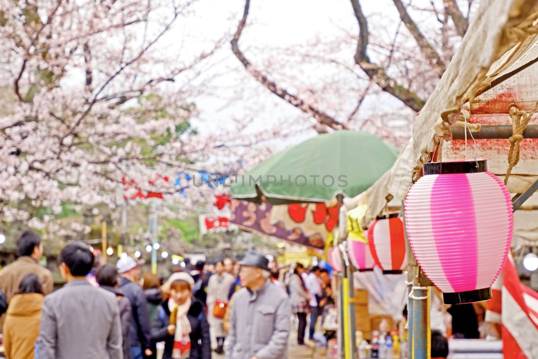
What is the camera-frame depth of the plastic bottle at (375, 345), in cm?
1732.8
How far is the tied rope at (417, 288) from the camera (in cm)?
586.7
